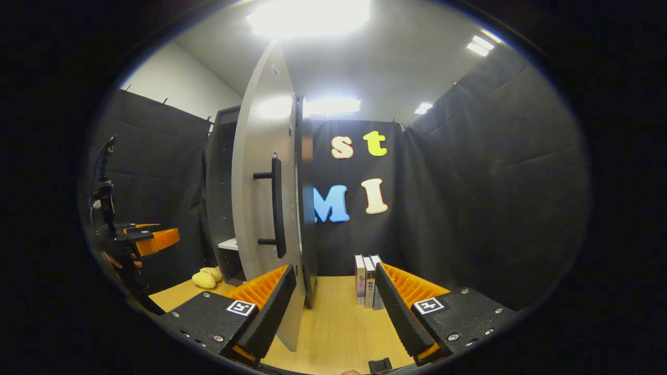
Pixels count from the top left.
Query: Could you figure out which of the surface at (x=387, y=273) and the surface at (x=448, y=208) is farther away?
Result: The surface at (x=448, y=208) lies farther out.
Query: From the surface at (x=424, y=104), how far is the surface at (x=448, y=208) in inches?
Result: ~96.8 in
Query: depth of the surface at (x=362, y=243)
[inches]
Result: It's about 42.9 in away.
Query: Compute the depth of the surface at (x=300, y=160) in camera coordinates. [inches]
Result: Roughly 20.1 in from the viewpoint.
Query: Which would the camera see as farther away: the surface at (x=350, y=214) or the surface at (x=440, y=212)?
Result: The surface at (x=350, y=214) is further away.
Query: How far back from the lens is the surface at (x=424, y=104) in inches?
Result: It's 86.8 in away.
